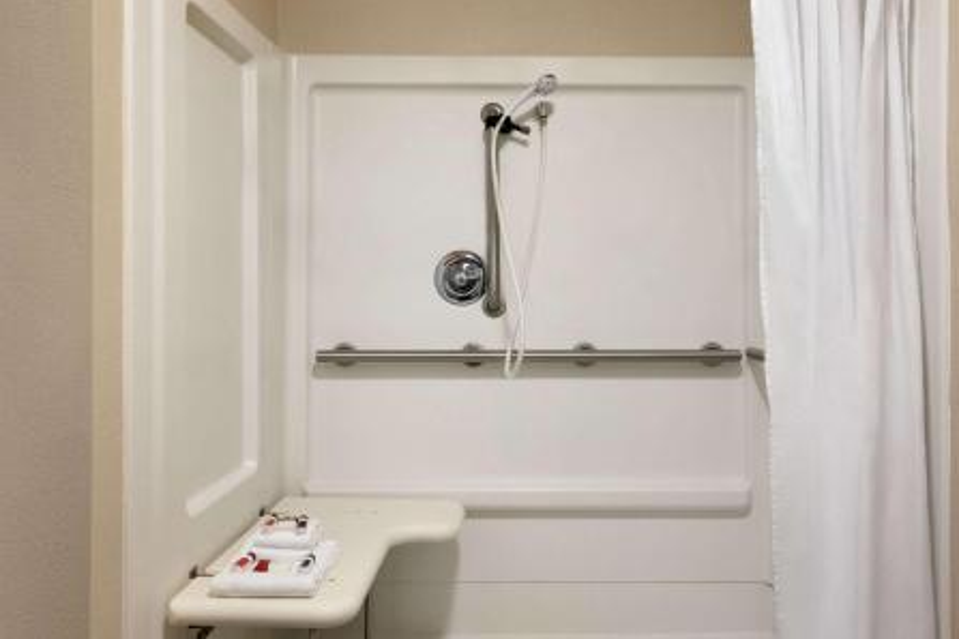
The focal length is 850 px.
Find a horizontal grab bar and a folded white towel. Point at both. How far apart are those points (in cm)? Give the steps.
Horizontal grab bar: pixel (530, 357), depth ≈ 253.4 cm
Folded white towel: pixel (277, 573), depth ≈ 191.1 cm
Gap in the image plane ≈ 71.4 cm
Depth gap = 253.4 - 191.1 = 62.3 cm
Straight-line distance = √(gap in the image plane² + depth gap²) = √(71.4² + 62.3²) = 94.8 cm
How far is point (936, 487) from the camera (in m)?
1.72
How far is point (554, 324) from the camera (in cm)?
257.2
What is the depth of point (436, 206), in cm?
255.5
